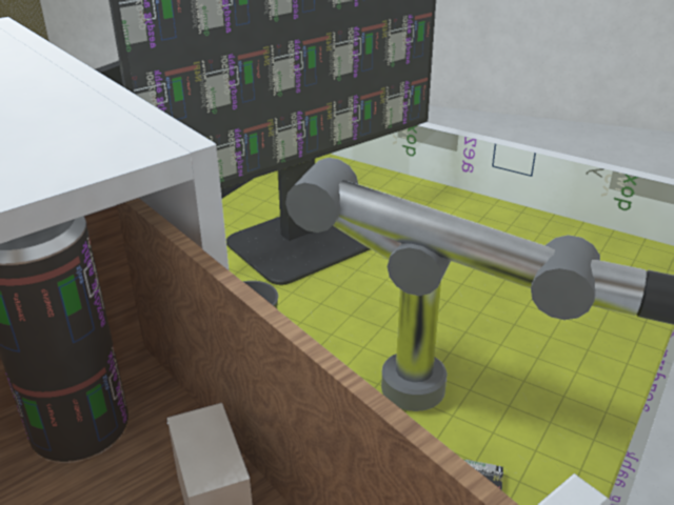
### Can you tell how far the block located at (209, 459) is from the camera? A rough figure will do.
33 cm

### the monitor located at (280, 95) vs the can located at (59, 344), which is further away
the monitor

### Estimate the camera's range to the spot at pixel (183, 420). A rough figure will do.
35 cm

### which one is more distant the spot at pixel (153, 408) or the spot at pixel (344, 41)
the spot at pixel (344, 41)

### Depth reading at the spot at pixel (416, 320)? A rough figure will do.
81 cm

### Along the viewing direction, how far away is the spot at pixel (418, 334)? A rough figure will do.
82 cm

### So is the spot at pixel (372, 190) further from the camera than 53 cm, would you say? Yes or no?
yes

